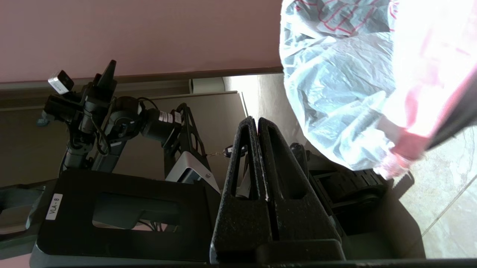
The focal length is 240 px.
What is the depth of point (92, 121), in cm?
56.0
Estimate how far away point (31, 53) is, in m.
0.594
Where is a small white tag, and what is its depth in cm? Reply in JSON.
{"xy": [55, 203], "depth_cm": 31.5}
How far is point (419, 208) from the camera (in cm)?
45.3
